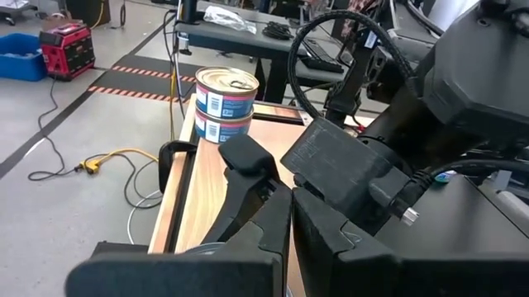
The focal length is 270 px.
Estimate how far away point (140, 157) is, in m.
1.793
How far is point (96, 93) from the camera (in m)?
2.301
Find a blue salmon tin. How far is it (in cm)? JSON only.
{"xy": [226, 85], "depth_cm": 34.7}
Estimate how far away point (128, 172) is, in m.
1.673
